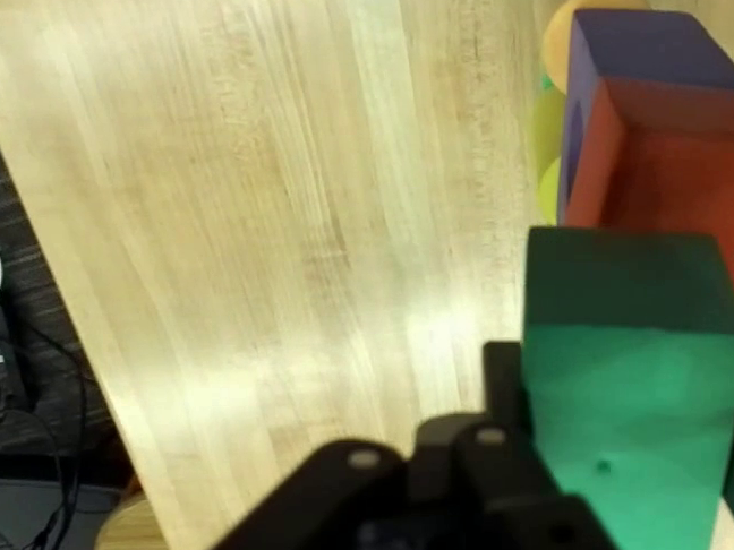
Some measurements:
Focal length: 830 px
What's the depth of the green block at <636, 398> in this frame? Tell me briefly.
13.9 cm.

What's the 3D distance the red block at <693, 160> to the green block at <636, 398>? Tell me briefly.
Around 5.3 cm.

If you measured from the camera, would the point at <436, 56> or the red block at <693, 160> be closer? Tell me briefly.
Looks like the red block at <693, 160>.

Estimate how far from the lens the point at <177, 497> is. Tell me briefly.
About 60.4 cm from the camera.

